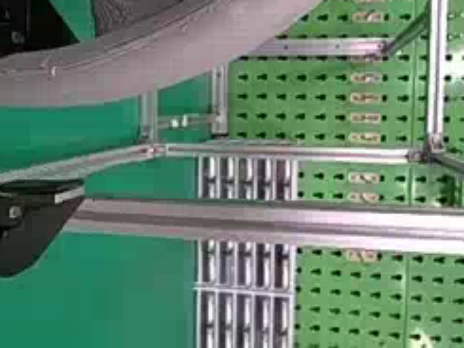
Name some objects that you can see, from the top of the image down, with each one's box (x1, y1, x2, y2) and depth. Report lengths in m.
1. aluminum frame: [138, 91, 159, 144], 0.623 m
2. aluminum frame: [157, 113, 218, 130], 0.794 m

